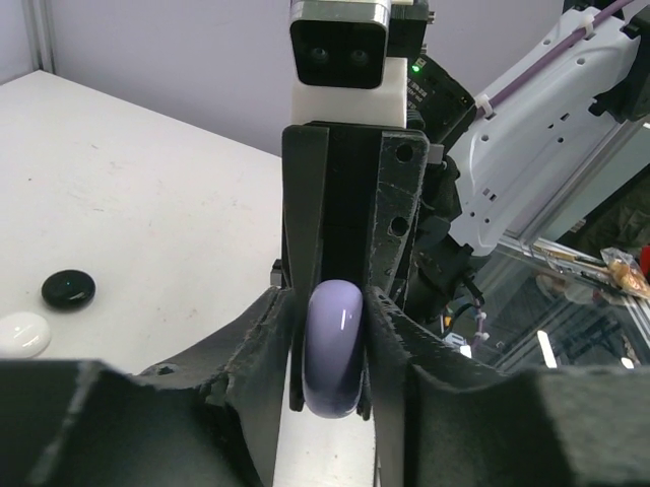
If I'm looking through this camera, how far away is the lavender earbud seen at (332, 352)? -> Estimated at 12.5 centimetres.
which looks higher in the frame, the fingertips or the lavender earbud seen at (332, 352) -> In the frame, the fingertips appear higher than the lavender earbud seen at (332, 352).
